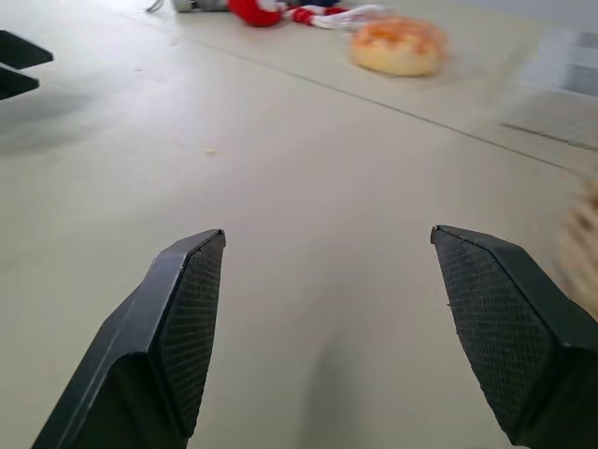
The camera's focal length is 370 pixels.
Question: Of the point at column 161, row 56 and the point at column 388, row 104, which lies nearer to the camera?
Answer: the point at column 388, row 104

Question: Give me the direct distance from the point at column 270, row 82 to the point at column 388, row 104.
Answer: 4.3 in

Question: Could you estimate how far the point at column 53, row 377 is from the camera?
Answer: 5.3 in

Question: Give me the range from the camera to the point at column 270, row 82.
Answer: 13.3 in

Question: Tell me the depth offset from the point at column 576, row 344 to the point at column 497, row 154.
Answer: 8.0 in

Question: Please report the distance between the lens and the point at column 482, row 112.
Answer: 12.0 in

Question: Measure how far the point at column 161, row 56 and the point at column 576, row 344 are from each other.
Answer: 16.5 in

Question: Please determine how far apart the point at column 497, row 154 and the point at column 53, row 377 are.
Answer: 11.2 in

